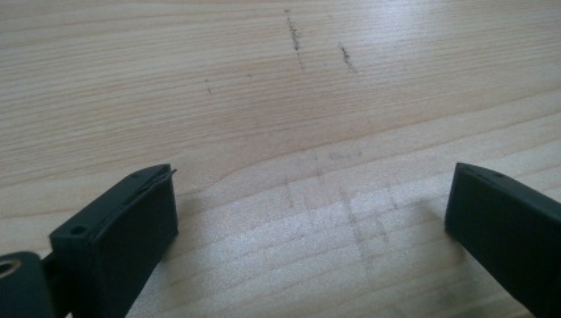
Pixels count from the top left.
How far apart are the surface at (4, 216) and the surface at (385, 220) in real space, point to point?
A. 30 mm
B. 63 mm
C. 132 mm
D. 278 mm
C. 132 mm
Estimate the distance from the camera to the surface at (4, 216).
A. 100 mm
B. 219 mm
C. 480 mm
A. 100 mm
I want the depth gap: how far behind the surface at (507, 276) is the surface at (406, 47)?
A. 141 mm
B. 66 mm
C. 207 mm
D. 96 mm
B. 66 mm
Is the surface at (385, 220) set back farther from the camera than the surface at (342, 48)?
A. Yes
B. No
B. No
Measure the straight-line distance from the surface at (217, 166) to the surface at (304, 195).
A. 10 mm
B. 34 mm
C. 18 mm
B. 34 mm
camera to the surface at (304, 195) distance pls
A. 102 mm
B. 302 mm
C. 518 mm
D. 176 mm
A. 102 mm
How far is the surface at (342, 48) from the surface at (507, 276)?
A. 69 mm
B. 107 mm
C. 165 mm
D. 256 mm
B. 107 mm
